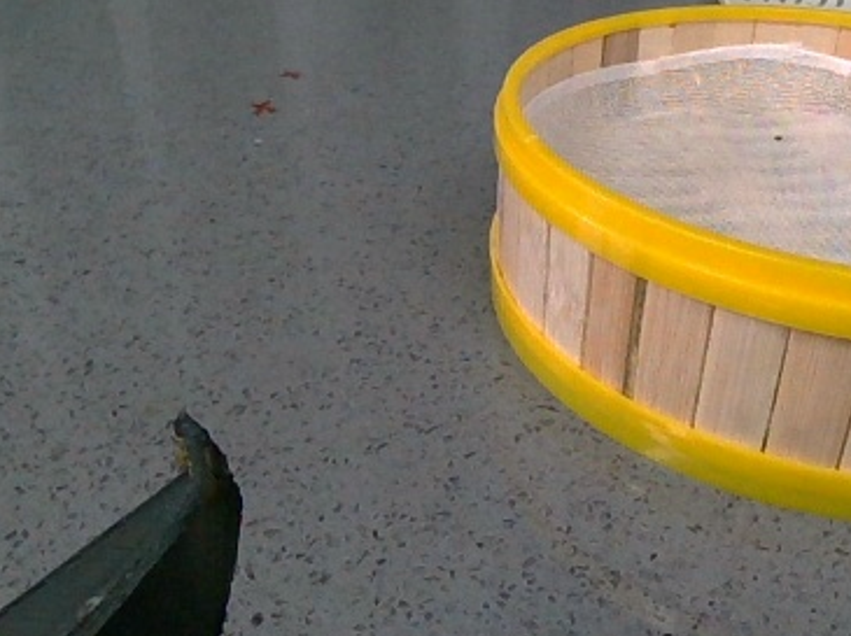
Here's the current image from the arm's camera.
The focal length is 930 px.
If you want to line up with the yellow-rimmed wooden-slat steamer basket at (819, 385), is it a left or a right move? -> Right
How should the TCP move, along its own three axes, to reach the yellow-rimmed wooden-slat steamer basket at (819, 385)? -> Right 2.1 inches, down 2.0 inches and forward 3.6 inches
